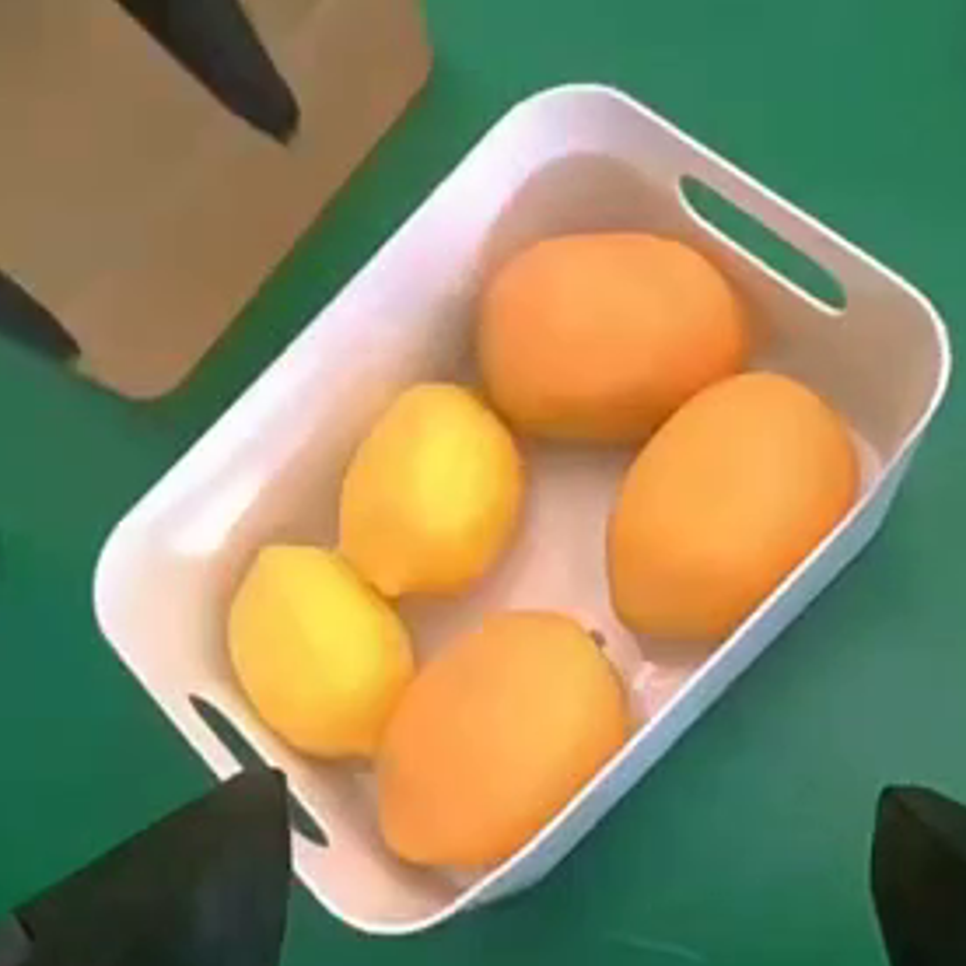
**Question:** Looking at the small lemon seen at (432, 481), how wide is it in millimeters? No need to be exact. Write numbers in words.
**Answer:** fifty-seven millimetres

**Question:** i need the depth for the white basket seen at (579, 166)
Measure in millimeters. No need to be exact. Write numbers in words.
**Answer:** three hundred twelve millimetres

